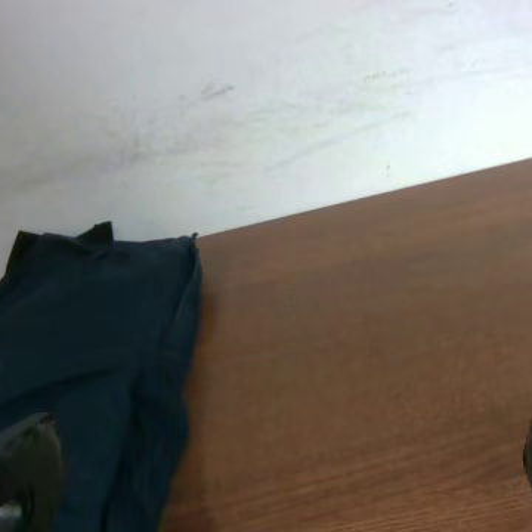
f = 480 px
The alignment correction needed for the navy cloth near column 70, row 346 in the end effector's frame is 0.174 metres to the left and 0.144 metres down.
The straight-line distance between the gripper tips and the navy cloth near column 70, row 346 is 0.323 metres.
